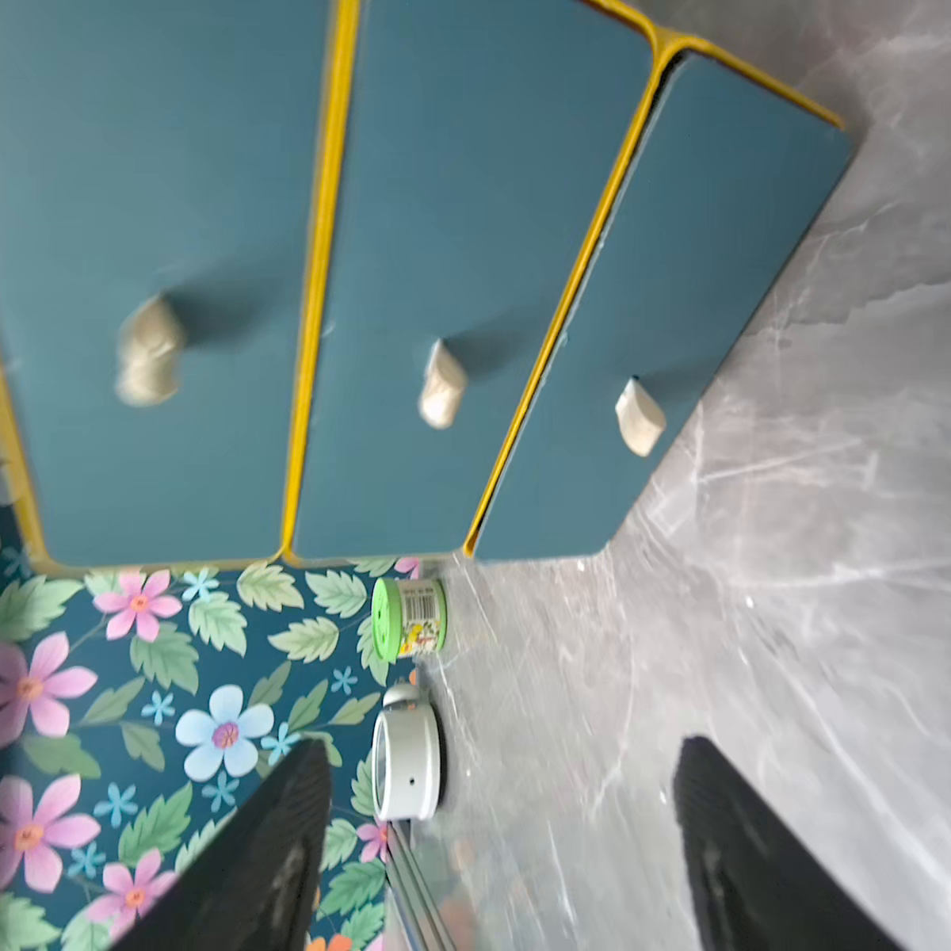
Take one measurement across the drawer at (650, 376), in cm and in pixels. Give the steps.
Actual size ≈ 17.7 cm
Edges: (577, 554), (768, 91)
Size in the image = √((768 − 577)² + (554 − 91)²) = 501 px
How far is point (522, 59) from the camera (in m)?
0.119
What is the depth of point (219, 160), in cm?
11.5
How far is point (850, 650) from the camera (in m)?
0.159
